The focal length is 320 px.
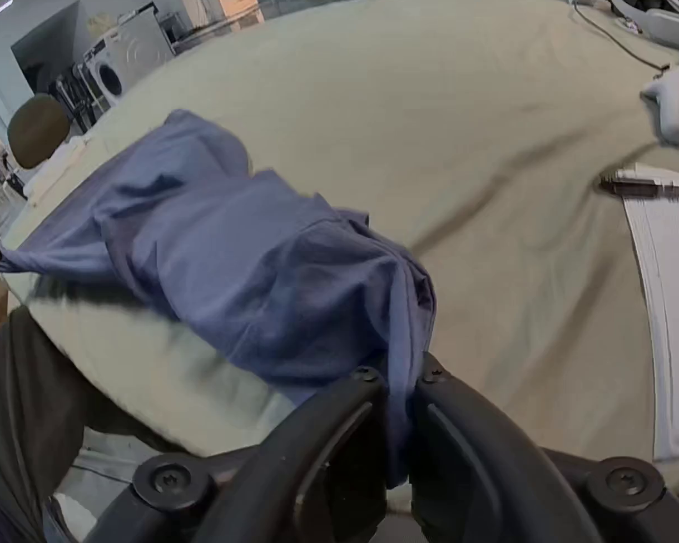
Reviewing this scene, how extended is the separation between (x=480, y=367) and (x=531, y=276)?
63 millimetres

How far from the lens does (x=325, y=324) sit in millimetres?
122

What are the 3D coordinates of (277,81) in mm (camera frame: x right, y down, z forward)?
(-110, -292, 437)

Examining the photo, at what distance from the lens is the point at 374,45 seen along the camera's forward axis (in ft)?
1.390

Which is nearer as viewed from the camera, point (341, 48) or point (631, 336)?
point (631, 336)

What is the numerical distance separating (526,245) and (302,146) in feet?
0.767

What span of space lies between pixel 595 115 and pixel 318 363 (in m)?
0.319

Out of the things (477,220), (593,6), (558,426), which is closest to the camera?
(558,426)

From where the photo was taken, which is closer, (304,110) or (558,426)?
(558,426)

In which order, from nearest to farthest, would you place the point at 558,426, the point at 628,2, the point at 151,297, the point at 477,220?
the point at 558,426
the point at 477,220
the point at 151,297
the point at 628,2

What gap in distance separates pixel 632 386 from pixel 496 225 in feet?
0.433

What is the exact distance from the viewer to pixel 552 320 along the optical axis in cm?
14.5

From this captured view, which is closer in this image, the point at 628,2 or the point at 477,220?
the point at 477,220

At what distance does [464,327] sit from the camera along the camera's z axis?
0.163 m

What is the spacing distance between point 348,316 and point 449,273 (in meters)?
0.089

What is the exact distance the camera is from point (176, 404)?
19.2 cm

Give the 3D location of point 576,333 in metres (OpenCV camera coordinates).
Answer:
(0.123, 0.039, 0.136)

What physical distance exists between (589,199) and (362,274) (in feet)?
0.593

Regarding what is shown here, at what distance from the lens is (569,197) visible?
0.580ft

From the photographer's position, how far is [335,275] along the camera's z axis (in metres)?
0.120

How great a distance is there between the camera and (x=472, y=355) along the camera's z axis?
0.153 meters

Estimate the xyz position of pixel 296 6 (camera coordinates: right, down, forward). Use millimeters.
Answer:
(-884, -3964, 3683)

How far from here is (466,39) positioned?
0.362 meters
